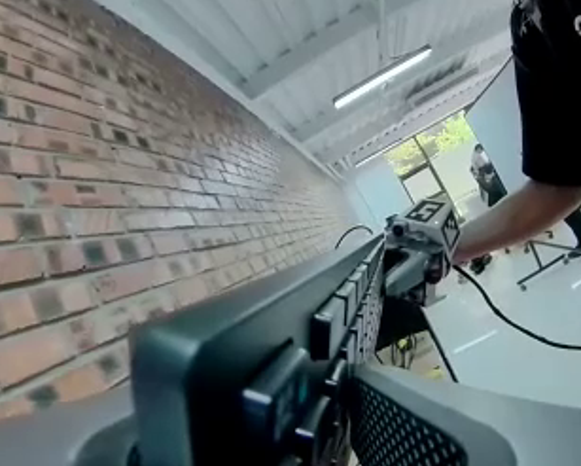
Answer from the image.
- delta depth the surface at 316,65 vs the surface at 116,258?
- Estimated 7.1 feet.
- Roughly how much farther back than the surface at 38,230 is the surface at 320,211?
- The surface at 320,211 is 7.7 feet farther back.
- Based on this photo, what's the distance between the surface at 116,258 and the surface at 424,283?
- The distance is about 1.8 feet.
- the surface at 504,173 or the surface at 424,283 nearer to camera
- That would be the surface at 424,283.
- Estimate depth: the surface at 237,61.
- It's roughly 7.2 feet from the lens.
